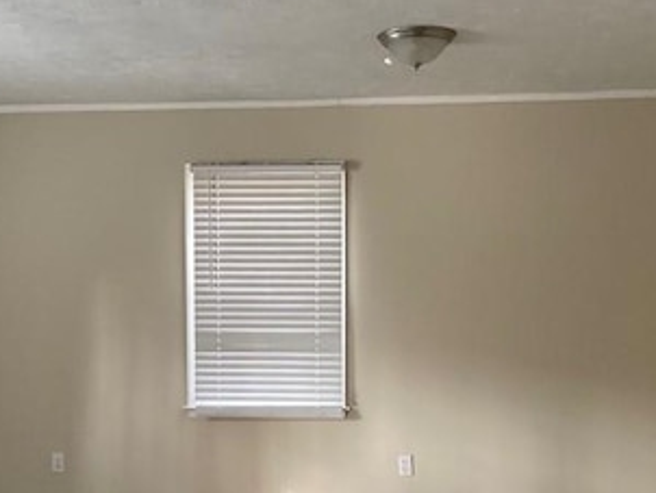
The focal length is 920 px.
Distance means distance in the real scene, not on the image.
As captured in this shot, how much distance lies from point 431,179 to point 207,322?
153 cm

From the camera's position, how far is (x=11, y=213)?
17.7 ft

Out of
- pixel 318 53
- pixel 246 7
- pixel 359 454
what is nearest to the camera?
pixel 246 7

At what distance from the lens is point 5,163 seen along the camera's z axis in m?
5.43

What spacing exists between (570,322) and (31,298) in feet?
10.3

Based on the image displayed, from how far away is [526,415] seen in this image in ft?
17.1

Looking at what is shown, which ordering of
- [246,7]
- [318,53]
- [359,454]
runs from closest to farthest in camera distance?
[246,7], [318,53], [359,454]

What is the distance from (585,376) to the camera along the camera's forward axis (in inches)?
205

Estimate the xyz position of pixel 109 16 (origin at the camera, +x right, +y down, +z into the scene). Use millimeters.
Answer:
(-850, -889, 3610)

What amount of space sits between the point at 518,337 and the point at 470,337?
27 centimetres

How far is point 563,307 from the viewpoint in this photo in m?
5.23

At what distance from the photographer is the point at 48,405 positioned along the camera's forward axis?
17.5ft

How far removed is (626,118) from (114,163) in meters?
2.92

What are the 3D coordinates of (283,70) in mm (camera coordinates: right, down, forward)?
(-223, -856, 4580)

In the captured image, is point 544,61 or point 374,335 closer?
point 544,61

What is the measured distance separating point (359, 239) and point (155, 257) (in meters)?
1.20

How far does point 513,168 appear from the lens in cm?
530

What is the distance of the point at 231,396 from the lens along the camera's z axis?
5.31 meters

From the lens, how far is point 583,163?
5.28m

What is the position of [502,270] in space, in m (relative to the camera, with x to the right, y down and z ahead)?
(0.99, 0.14, 5.26)

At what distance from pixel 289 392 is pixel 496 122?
193 cm

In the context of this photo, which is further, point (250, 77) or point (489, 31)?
point (250, 77)

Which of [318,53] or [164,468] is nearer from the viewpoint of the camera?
[318,53]
